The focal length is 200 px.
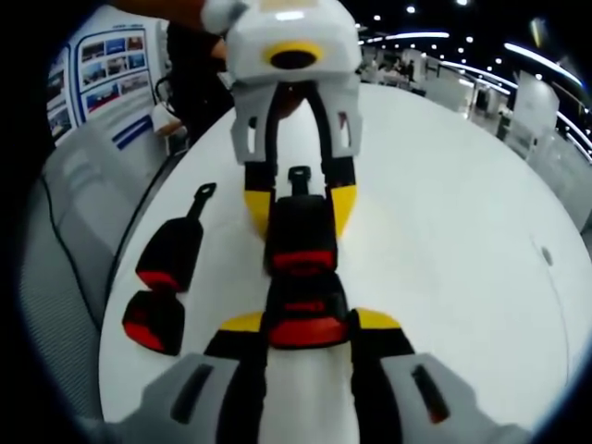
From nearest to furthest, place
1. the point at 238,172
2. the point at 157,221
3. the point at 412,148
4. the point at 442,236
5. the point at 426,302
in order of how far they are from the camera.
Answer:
the point at 426,302 < the point at 442,236 < the point at 157,221 < the point at 238,172 < the point at 412,148

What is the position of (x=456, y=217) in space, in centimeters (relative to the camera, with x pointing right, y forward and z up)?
(18.5, 18.0, 1.0)

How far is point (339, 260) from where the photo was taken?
0.515 ft

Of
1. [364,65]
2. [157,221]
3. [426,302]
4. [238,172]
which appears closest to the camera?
[426,302]

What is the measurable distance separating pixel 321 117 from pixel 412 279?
14.5 centimetres

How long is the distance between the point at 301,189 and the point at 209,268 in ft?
0.412

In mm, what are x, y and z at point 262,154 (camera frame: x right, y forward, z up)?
(-29, 133, 52)

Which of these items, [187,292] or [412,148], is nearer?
[187,292]

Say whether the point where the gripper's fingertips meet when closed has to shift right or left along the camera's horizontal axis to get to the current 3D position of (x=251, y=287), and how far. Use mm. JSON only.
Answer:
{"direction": "left", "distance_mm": 44}

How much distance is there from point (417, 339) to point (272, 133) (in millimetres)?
184

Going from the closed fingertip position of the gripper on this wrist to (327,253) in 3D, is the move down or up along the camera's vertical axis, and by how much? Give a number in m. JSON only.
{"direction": "up", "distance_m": 0.043}

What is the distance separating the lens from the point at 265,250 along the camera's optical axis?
0.167 metres

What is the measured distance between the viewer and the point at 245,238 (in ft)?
0.589

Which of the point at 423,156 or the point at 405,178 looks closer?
the point at 405,178

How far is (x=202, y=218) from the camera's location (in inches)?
7.99

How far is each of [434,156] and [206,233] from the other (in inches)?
15.11

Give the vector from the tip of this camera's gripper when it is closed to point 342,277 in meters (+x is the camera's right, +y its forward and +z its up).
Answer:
(0.028, 0.020, 0.021)

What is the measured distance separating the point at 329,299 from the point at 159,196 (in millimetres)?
295

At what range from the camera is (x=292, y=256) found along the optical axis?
127 mm

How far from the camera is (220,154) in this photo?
1.061ft

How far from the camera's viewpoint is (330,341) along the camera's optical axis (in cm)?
9.9

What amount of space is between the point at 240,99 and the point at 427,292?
0.202 metres

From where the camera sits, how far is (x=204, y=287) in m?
0.145

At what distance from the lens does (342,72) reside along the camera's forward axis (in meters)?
0.091

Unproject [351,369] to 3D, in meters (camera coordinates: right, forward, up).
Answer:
(0.031, 0.098, -0.093)

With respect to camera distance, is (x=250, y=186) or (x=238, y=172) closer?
(x=250, y=186)

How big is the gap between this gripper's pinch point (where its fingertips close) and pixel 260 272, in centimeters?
5.3
